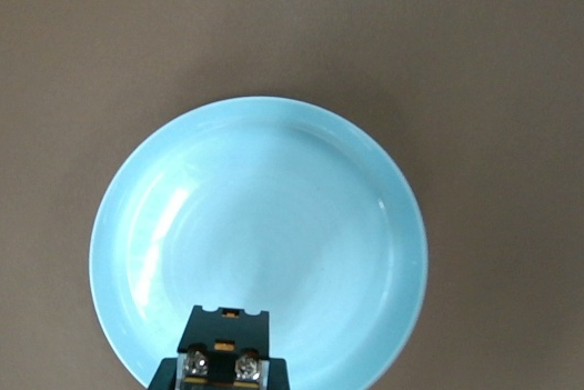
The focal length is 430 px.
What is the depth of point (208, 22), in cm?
23.5
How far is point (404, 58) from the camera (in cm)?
24.1
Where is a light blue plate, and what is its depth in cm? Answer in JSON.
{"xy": [259, 202], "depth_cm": 24.3}
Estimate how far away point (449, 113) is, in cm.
24.6
